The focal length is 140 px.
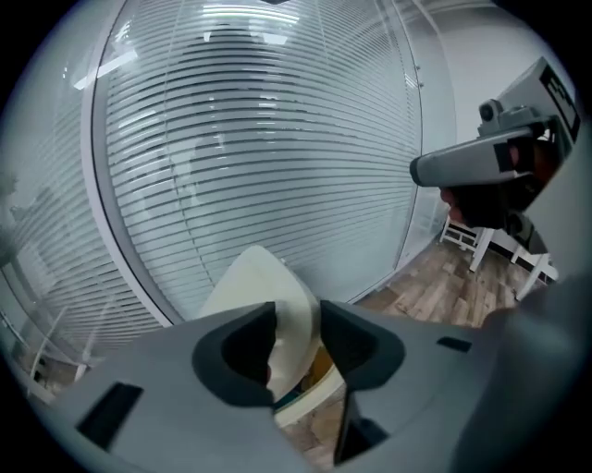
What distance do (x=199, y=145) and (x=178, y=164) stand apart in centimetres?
4.6

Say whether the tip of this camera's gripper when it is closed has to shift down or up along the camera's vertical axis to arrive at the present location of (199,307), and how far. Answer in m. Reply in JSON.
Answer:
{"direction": "down", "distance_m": 0.118}

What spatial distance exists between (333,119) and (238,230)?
0.310 m

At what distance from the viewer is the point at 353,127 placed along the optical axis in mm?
265

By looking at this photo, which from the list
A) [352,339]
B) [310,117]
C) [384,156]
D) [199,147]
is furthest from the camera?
[384,156]

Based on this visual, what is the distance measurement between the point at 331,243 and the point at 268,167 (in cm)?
26.0

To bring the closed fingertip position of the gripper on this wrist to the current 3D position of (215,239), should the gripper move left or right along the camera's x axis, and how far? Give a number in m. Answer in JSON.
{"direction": "left", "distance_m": 0.163}

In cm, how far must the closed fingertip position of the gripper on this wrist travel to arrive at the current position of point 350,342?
5.2

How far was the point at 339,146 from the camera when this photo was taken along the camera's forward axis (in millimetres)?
280

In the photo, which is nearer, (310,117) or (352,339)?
(352,339)

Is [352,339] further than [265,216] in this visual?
No

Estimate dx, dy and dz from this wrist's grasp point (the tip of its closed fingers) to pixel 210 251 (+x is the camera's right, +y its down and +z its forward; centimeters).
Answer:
(-17.8, -2.4, 14.2)

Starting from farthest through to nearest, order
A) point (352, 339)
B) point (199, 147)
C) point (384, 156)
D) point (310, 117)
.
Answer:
point (384, 156), point (310, 117), point (199, 147), point (352, 339)

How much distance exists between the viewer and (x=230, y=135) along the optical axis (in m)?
0.189

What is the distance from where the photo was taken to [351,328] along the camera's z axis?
0.203ft

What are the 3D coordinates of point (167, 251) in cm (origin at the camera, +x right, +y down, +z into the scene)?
(-24.3, 2.8, 21.0)

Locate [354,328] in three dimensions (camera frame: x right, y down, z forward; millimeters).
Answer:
(30, 46, 60)

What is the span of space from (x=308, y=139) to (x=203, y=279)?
0.367 m

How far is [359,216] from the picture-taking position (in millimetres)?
399

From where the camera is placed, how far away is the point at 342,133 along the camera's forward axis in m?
0.265

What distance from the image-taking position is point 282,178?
26.1 centimetres

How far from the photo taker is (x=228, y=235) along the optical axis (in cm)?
25.8

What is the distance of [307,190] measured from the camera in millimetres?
295

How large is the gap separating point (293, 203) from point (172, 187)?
0.230 meters

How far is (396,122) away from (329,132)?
0.276m

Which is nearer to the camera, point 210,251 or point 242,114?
point 242,114

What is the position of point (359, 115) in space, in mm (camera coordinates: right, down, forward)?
(153, -294, 257)
